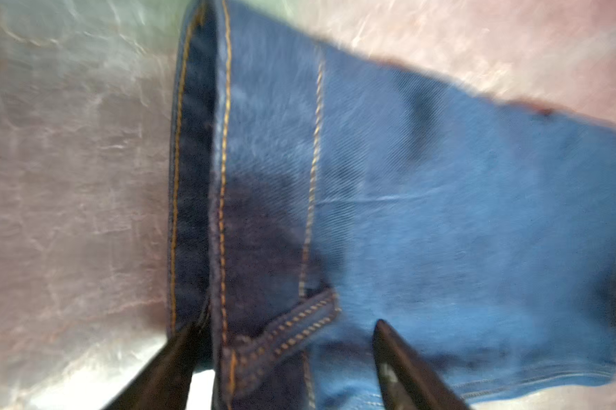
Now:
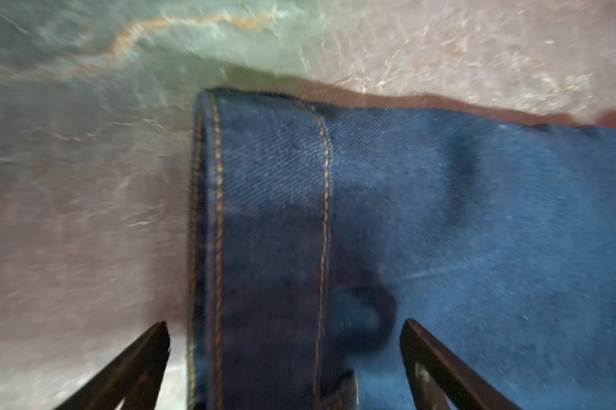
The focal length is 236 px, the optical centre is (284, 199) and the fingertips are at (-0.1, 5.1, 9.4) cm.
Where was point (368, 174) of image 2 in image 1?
[353, 101]
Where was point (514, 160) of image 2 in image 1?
[460, 115]
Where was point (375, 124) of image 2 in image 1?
[357, 62]
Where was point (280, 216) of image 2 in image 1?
[280, 117]
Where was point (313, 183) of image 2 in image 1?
[308, 93]
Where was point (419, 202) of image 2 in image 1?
[390, 136]
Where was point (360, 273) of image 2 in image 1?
[342, 188]
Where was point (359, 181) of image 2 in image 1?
[345, 105]
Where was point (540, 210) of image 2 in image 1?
[477, 161]
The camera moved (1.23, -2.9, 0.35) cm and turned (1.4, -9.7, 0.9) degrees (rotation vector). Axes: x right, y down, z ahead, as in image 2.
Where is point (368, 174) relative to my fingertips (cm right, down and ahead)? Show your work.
Same point in image 1: (353, 101)
Lens distortion: small
Corrected for the turn = (353, 101) rotated by (-1.4, 9.7, -0.9) degrees = (396, 100)
Disparity in y = 100 - 174 = -74 px
Pixels from centre = 100 - 199 = -99 px
Depth = (focal length · move down - pixels from centre · move ahead) / disparity = (236 · (-2.9) - (-99) · 0.35) / (-74) = (-684.4 - (-34.65)) / (-74) = -649.75 / (-74) = 8.8 cm
Right of the camera = (x - centre x) · depth / focal length = (368 - 284) · 8.8 / 236 = 3.1 cm
Down from the camera = (y - centre y) · depth / focal length = (174 - 199) · 8.8 / 236 = -0.9 cm
From the fingertips = (right, down, depth) - fingertips = (3.1, -0.9, 8.8) - (-0.1, 5.1, 9.4) = (3.2, -6.0, -0.6) cm
Would closing now pinch that exact spot? no
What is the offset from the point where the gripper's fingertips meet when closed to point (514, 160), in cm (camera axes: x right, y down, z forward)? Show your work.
Same point in image 1: (460, 115)
Lens distortion: small
Corrected for the turn = (460, 115) rotated by (-1.4, 9.7, -0.9) degrees = (528, 105)
Disparity in y = 105 - 160 = -55 px
Pixels from centre = 105 - 199 = -94 px
Depth = (focal length · move down - pixels from centre · move ahead) / disparity = (236 · (-2.9) - (-94) · 0.35) / (-55) = (-684.4 - (-32.9)) / (-55) = -651.5 / (-55) = 11.8 cm
Right of the camera ≈ 11.5 cm
Down from the camera ≈ -1.8 cm
From the fingertips = (right, down, depth) - fingertips = (11.5, -1.8, 11.8) - (-0.1, 5.1, 9.4) = (11.6, -6.9, 2.4) cm
Would closing now pinch that exact spot? no
